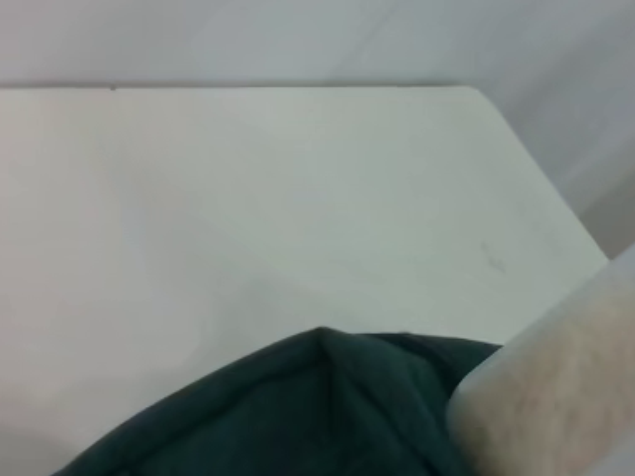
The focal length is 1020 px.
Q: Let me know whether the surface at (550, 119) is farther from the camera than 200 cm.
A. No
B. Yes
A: A
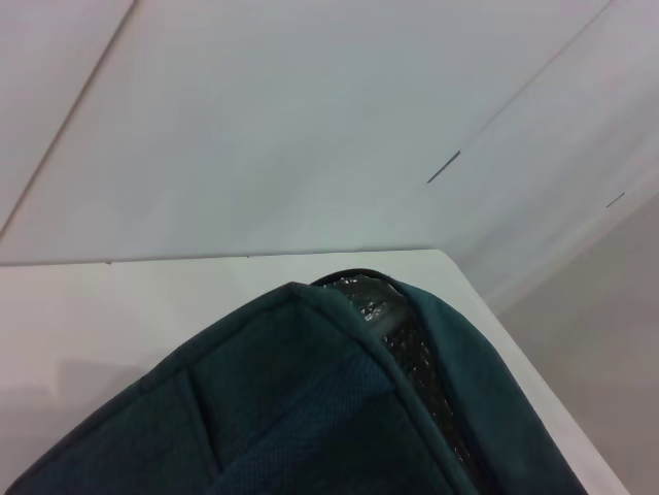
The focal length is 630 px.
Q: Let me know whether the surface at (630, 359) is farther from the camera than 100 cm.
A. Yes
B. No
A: A
